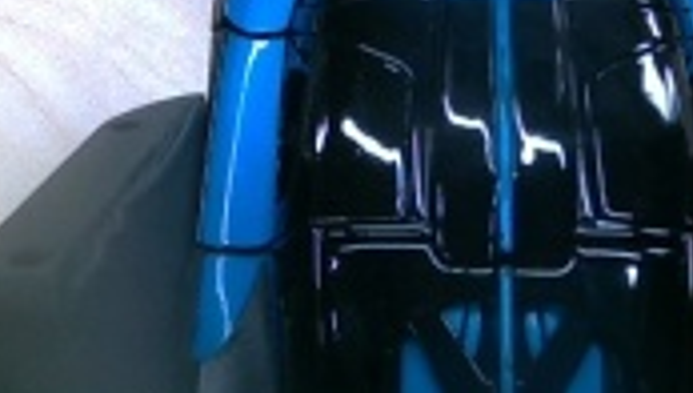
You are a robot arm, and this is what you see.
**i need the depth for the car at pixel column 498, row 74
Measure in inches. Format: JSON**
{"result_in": 2.9}

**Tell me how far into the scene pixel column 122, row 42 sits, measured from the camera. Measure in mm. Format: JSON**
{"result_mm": 129}

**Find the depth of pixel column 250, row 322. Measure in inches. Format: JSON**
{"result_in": 3.0}

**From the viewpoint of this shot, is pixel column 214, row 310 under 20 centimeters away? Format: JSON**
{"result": true}

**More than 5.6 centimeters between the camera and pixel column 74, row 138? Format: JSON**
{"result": true}

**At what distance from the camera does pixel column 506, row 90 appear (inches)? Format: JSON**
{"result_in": 2.9}

